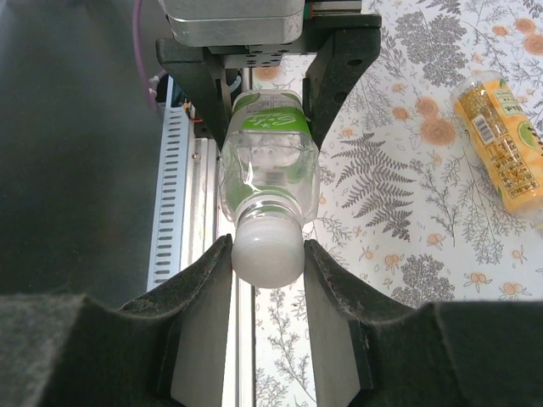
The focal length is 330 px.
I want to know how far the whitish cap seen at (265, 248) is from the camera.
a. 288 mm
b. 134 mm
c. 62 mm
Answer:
b
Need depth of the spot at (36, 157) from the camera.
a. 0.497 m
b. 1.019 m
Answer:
a
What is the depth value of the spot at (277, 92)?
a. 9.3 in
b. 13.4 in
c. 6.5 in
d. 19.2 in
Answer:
a
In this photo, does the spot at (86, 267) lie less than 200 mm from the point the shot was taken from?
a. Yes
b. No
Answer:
b
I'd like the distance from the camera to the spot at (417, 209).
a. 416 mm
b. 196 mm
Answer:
a
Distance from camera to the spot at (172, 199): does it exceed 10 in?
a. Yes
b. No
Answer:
a
